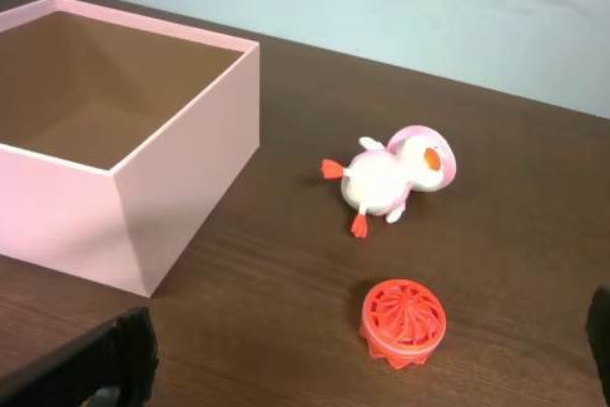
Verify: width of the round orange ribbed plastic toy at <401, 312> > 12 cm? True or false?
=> False.
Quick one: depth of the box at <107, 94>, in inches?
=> Around 15.5 in.
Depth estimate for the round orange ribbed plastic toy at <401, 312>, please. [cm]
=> Around 24.8 cm.
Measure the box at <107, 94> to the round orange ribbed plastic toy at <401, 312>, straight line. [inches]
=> Around 13.7 in.
